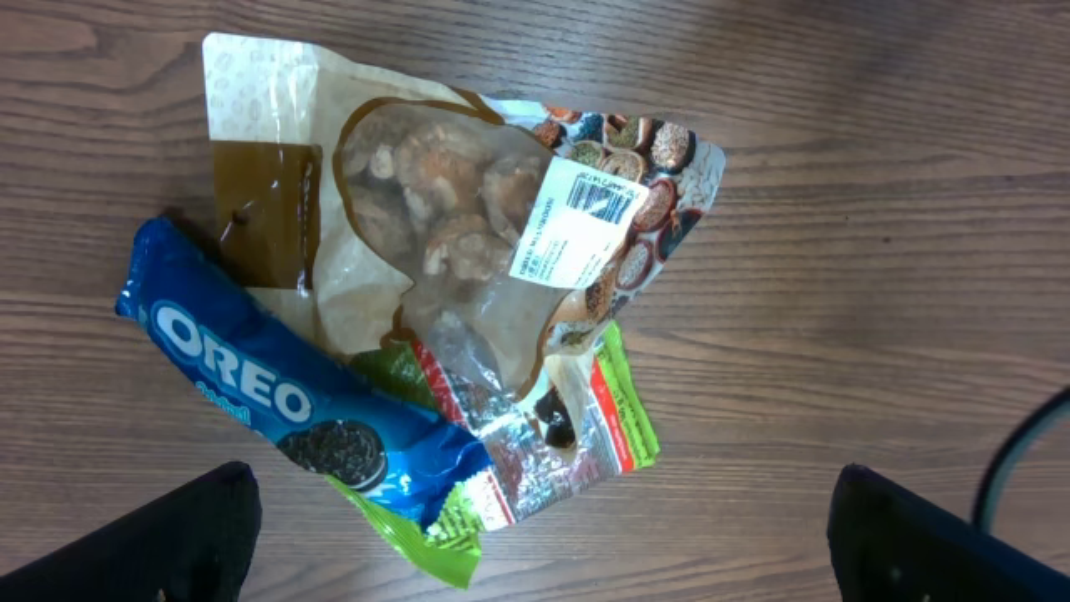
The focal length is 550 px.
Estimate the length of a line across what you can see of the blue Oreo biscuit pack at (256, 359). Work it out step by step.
Physical span ≈ 17.9 cm
Opposite edges: (129, 269), (448, 494)
Span in the image = sqrt((448 - 129)^2 + (494 - 269)^2) = 390 px
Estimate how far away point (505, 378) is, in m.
0.215
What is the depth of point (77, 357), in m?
0.273
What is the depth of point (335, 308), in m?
0.242
